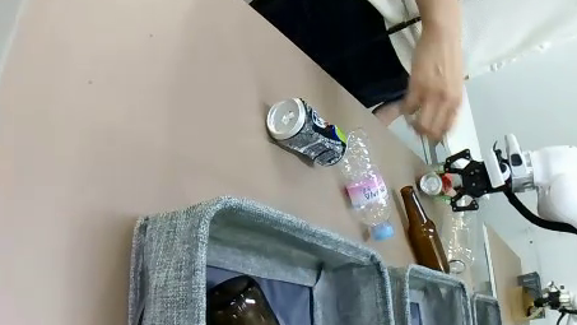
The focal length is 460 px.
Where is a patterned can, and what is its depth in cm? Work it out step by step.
Position in the image: (296, 124)
Edges: (291, 151), (319, 116)
Size in the image = √((319 − 291)² + (151 − 116)²) = 45 px
Actual size ≈ 5.3 cm
Distance from the camera = focal length × actual size / size in the image = 460 × 5.3 / 45 = 54.2 cm
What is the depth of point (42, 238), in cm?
26.2
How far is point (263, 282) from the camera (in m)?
0.45
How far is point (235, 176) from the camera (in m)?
0.46
